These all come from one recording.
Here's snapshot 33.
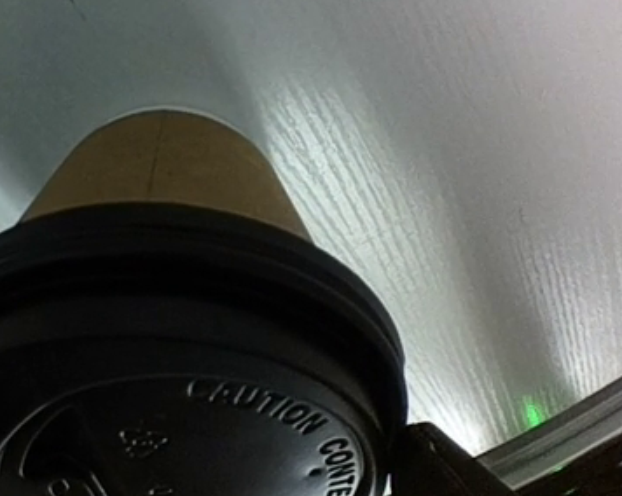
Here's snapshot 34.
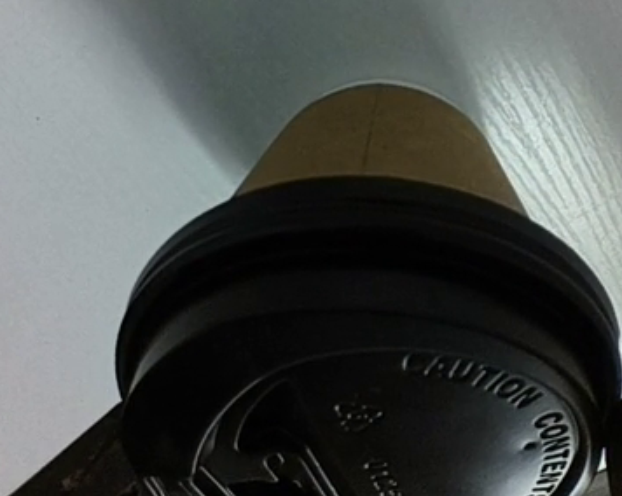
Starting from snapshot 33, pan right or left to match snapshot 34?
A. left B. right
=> A
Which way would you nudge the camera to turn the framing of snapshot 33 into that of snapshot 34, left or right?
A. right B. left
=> B
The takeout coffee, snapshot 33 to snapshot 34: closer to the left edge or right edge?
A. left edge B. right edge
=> B
